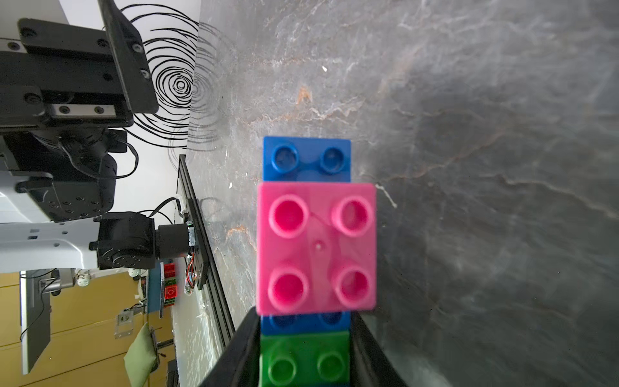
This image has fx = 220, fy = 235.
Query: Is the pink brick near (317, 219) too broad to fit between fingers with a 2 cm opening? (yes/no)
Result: yes
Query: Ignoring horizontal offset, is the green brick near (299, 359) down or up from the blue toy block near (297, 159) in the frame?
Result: down
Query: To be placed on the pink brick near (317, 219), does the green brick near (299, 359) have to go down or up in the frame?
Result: up
